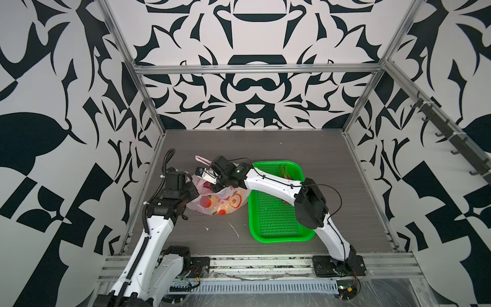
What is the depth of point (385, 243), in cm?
82.1
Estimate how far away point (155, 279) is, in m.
0.523
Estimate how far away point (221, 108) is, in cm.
115.6
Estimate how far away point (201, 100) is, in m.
1.128
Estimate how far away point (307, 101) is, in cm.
114.7
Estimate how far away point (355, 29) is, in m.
0.844
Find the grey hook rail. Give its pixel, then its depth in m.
(463, 147), 0.560 m
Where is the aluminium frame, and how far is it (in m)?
(394, 264), 0.779 m
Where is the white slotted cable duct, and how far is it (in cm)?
(202, 286), 71.7 cm
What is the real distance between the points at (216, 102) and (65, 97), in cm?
66.9
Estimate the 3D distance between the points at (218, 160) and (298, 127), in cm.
77.5
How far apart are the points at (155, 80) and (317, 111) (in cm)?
94.5
